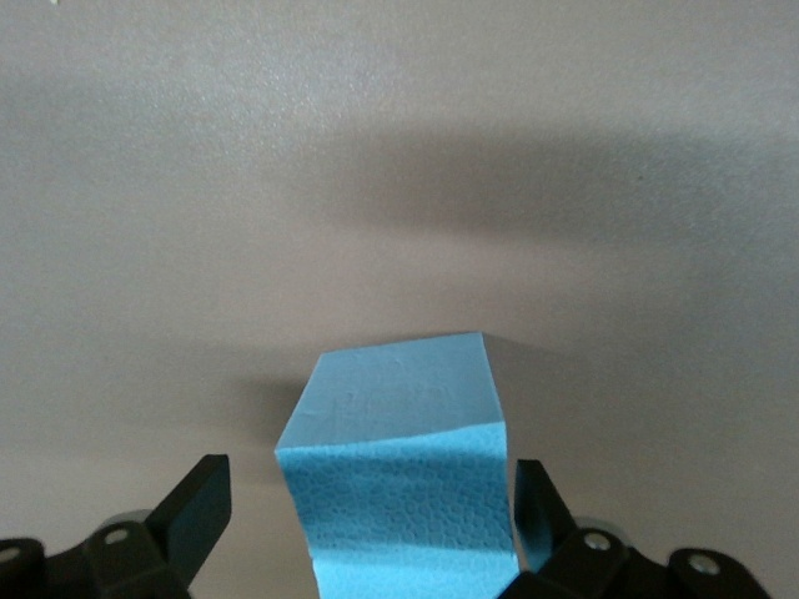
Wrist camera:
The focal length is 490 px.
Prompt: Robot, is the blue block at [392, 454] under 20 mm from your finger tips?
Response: No

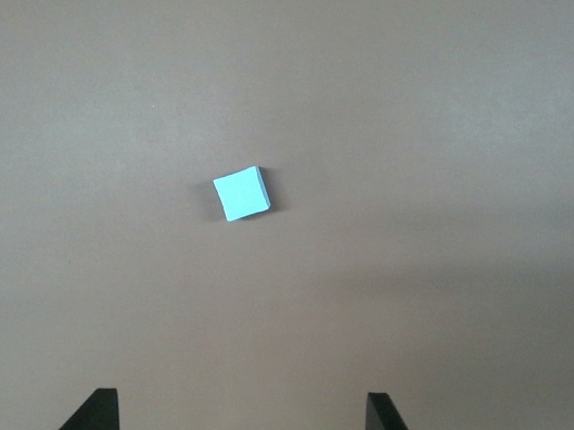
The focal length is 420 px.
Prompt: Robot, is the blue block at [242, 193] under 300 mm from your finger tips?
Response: No

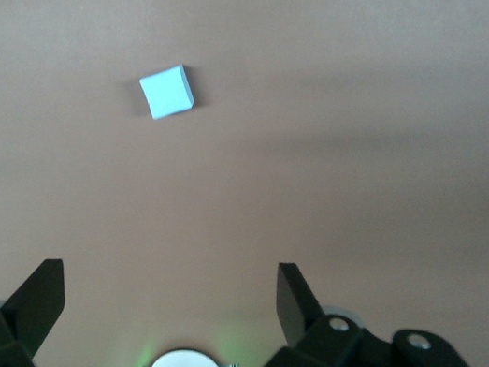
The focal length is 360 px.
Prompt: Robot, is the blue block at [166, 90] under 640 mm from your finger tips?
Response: Yes

